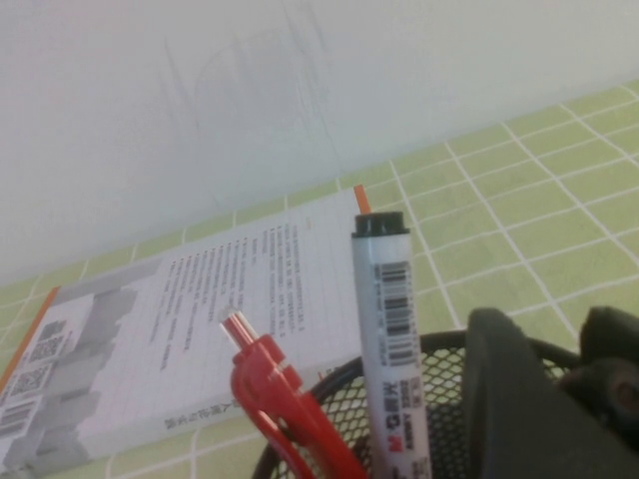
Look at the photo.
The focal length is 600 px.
Input: From this vantage point, how far off is the spot at (x=58, y=83)? (Unit: centimetres) Return JSON.
Output: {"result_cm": 49.1}
Input: So how far away from us is the spot at (x=33, y=268) in this picture? (Unit: centimetres) Return JSON.
Output: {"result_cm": 58.5}
Input: In this picture, how far from the camera is the spot at (x=216, y=305)? (Unit: centimetres) Return JSON.
Output: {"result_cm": 38.5}
